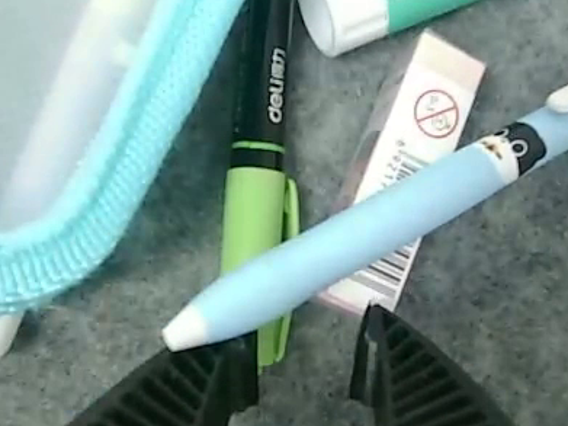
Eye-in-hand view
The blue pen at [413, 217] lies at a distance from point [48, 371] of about 3.0 inches.
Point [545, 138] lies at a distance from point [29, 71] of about 4.1 inches.
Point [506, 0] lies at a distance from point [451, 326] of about 3.0 inches.
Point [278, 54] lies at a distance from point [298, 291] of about 1.9 inches.
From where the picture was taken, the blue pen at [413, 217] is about 4.7 inches away.
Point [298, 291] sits 4.6 inches from the camera.
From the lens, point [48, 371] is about 5.1 inches away.
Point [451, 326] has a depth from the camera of 5.5 inches.
